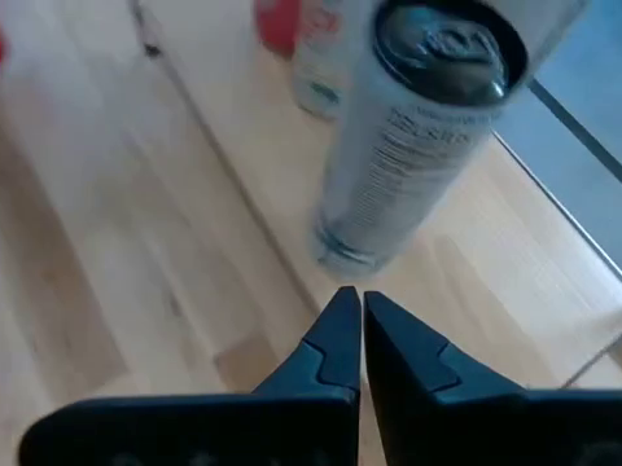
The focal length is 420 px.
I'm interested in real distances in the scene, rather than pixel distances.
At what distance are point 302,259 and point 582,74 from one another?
1990 millimetres

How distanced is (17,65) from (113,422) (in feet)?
1.393

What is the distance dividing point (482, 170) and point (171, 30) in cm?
26.7

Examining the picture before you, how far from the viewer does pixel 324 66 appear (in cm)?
26.7

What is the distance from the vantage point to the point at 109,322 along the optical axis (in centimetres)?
27.7

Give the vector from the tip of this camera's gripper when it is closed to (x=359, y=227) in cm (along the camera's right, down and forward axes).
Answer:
(0.8, -2.1, 9.5)

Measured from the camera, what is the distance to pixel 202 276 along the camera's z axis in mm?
299

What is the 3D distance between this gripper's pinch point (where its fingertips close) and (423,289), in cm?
16.8

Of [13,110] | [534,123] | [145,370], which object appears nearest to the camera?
[145,370]

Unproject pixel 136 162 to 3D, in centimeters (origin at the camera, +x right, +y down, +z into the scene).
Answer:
(-13.4, -5.5, 33.2)

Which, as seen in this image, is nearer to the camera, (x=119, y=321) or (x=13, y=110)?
(x=119, y=321)

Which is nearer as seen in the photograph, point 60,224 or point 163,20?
point 60,224

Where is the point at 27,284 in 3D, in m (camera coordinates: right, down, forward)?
(-0.184, 0.033, 0.282)

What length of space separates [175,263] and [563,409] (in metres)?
0.290

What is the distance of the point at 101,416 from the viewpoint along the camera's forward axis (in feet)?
0.113

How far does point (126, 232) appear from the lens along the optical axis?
30.6 centimetres

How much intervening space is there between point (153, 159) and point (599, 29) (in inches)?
91.26

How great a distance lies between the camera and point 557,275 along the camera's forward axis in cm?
28.2

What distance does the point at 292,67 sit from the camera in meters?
0.331

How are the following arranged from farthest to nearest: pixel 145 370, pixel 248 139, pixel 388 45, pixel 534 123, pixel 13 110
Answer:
pixel 534 123 > pixel 13 110 > pixel 248 139 > pixel 145 370 > pixel 388 45

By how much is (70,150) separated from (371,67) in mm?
283

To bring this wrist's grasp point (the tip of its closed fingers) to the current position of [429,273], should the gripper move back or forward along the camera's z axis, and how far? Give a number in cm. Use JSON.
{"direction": "forward", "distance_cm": 16.3}

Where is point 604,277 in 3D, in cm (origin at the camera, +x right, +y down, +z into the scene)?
(20.9, 3.2, 28.6)

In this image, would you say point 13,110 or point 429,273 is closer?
point 429,273

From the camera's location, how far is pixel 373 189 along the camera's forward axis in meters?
0.173

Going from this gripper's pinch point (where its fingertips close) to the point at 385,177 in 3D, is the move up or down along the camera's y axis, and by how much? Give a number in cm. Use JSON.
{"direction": "up", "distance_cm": 4.0}

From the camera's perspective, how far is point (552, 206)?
12.13 inches
